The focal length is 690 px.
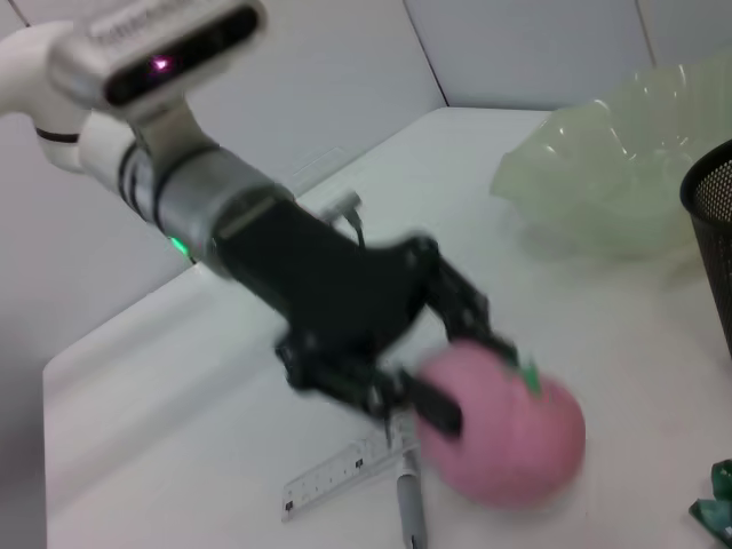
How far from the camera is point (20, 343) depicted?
0.807 m

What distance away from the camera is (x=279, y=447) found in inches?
18.13

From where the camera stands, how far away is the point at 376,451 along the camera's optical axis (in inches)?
16.07

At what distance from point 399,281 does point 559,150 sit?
29.8 cm

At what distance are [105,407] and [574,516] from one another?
46.6 centimetres

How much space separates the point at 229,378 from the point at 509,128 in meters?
0.408

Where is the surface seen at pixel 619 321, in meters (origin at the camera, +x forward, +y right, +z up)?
(0.409, 0.144, -0.027)

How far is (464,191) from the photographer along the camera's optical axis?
67.3 cm

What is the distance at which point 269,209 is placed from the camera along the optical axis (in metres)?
0.349

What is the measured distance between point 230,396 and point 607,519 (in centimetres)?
32.6

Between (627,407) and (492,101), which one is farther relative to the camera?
(492,101)

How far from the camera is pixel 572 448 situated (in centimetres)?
27.4

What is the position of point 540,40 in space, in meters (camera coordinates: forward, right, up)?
(0.699, 0.167, 0.236)

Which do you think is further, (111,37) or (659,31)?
(659,31)

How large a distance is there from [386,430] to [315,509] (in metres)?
0.060

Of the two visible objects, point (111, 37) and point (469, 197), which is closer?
point (111, 37)

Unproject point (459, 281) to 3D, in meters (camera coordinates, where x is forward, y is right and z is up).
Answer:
(0.325, 0.040, -0.003)

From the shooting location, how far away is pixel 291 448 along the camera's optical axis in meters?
0.453

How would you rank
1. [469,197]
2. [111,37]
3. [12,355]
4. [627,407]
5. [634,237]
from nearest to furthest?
[111,37] → [627,407] → [634,237] → [469,197] → [12,355]

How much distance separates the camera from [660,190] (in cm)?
50.3

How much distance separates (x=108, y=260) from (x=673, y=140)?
0.625 metres

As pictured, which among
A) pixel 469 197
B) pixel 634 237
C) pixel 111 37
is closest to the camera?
pixel 111 37

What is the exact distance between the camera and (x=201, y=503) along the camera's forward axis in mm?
448
